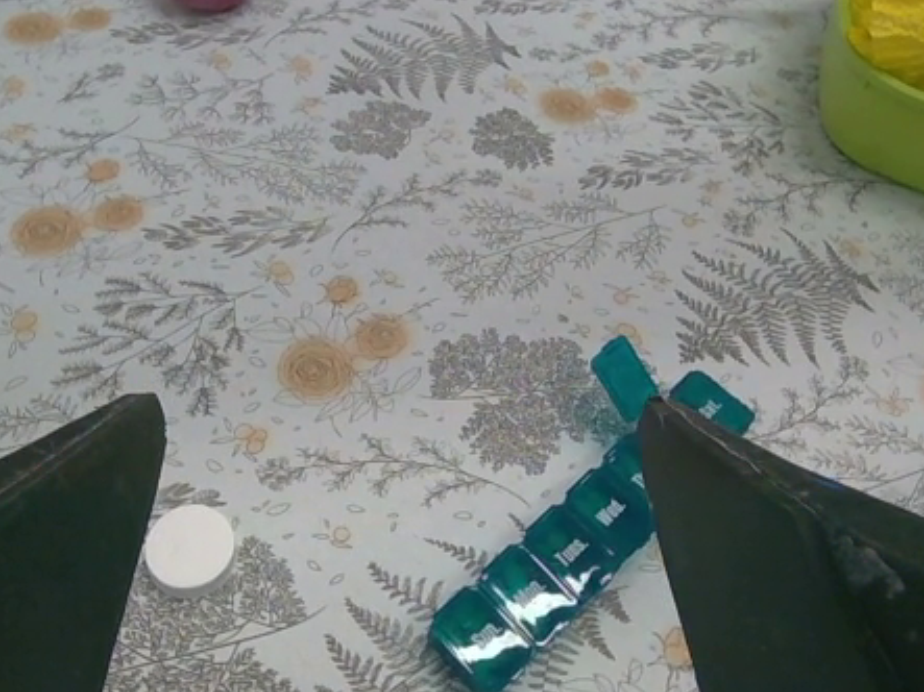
Q1. What gripper opening do I need for the white bottle cap, in centimetres?
A1. The breadth of the white bottle cap is about 4.0 cm.

Q2. how far away is the white bottle cap from the camera in this shot
(Unit: centimetres)
A2. The z-distance from the camera to the white bottle cap is 36.0 cm.

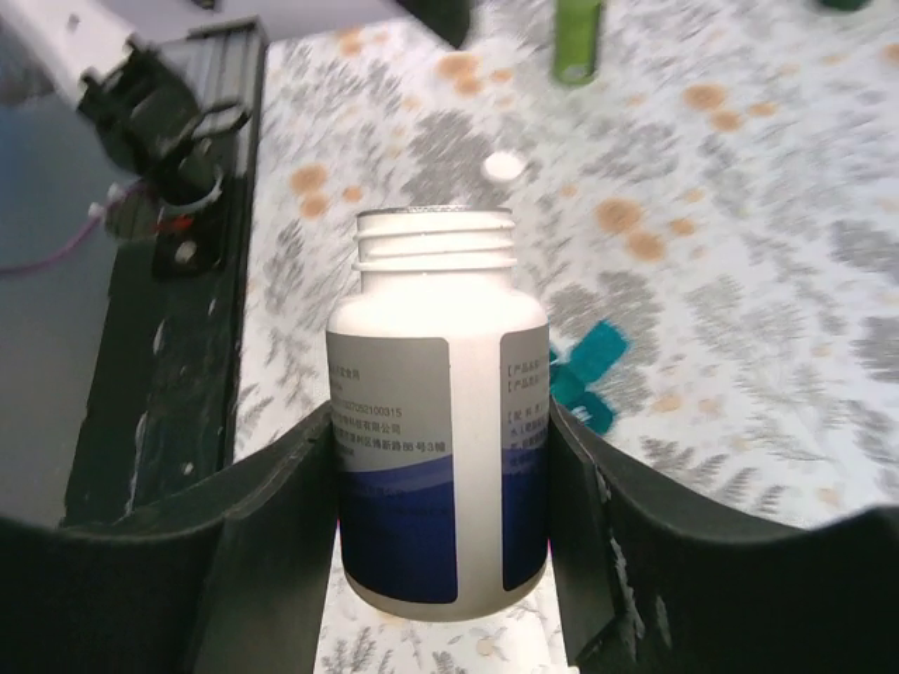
Q3. What gripper opening do I need for the white pill bottle, in centimetres?
A3. The breadth of the white pill bottle is about 4.6 cm.

Q4. how far away is the white pill bottle from the camera in this shot
(Unit: centimetres)
A4. The z-distance from the camera to the white pill bottle is 10.5 cm.

